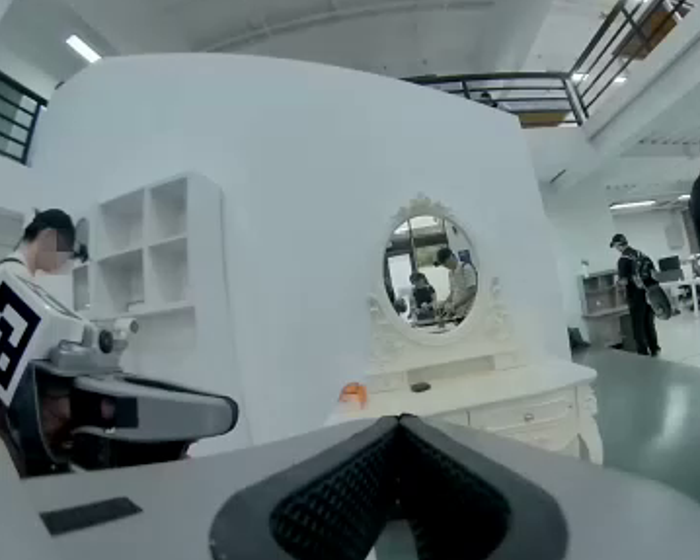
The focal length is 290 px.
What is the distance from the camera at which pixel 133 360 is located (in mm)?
1348

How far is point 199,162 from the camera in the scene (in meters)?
1.587

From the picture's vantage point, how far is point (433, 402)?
3.184 ft

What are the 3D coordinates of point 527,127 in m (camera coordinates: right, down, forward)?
(2.024, -1.798, 2.800)

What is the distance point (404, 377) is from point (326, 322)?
0.445 meters

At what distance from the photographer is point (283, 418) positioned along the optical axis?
1.387m

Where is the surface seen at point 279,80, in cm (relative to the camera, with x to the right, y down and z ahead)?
(-44.5, -114.8, 153.2)

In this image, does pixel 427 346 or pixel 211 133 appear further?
pixel 211 133

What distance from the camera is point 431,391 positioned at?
3.581 ft

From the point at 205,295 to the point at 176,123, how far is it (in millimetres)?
1141

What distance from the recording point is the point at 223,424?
18.3cm

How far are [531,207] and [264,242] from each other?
1.368 m

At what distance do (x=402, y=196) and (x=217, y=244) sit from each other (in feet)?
3.175

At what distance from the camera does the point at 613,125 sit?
2.099 meters

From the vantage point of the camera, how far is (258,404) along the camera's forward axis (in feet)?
4.650

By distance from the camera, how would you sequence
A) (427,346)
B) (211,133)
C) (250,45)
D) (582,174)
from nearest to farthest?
(427,346) < (211,133) < (582,174) < (250,45)

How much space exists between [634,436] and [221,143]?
3.084m

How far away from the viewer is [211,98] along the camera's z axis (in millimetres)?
1600

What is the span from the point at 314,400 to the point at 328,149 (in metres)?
1.251

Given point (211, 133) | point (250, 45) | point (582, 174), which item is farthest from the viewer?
point (250, 45)

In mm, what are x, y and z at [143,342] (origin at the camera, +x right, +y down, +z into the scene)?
(-1028, 308, 1344)

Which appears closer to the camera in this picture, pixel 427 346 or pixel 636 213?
pixel 427 346

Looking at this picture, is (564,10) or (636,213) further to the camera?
(636,213)
